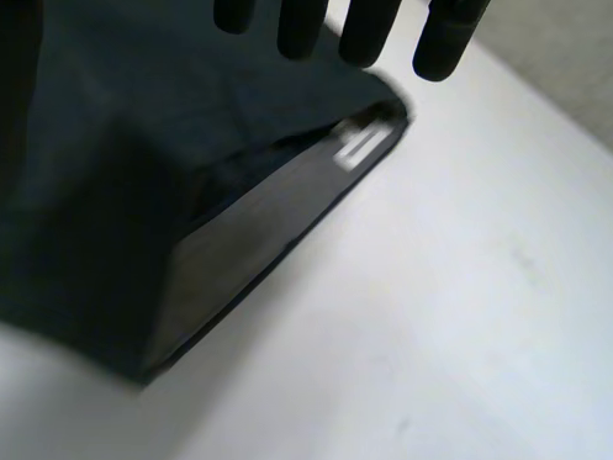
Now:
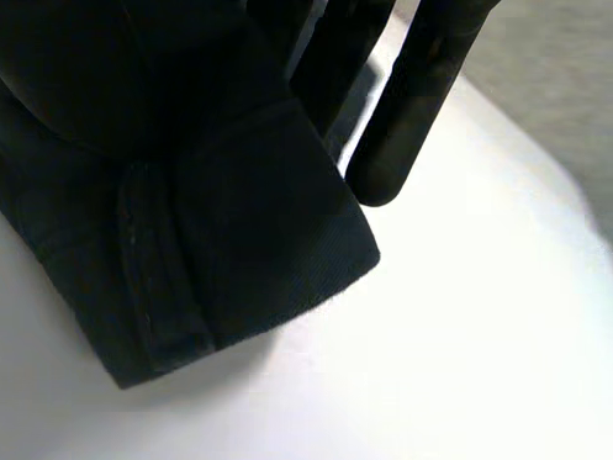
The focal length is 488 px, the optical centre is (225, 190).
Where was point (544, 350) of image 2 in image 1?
out of view
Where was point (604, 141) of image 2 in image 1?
out of view
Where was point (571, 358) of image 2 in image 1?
out of view
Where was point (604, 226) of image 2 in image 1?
out of view
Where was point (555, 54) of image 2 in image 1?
out of view
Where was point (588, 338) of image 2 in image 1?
out of view
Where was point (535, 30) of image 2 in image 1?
out of view
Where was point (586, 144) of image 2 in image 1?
out of view
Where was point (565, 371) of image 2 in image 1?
out of view
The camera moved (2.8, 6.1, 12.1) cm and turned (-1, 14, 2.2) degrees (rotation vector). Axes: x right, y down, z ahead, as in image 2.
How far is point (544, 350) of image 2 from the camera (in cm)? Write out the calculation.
Match in image 1: out of view, so can't triangulate
Estimated depth ≈ 25.1 cm
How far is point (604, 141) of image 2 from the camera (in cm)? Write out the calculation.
Match in image 1: out of view, so can't triangulate
Estimated depth ≈ 58.8 cm
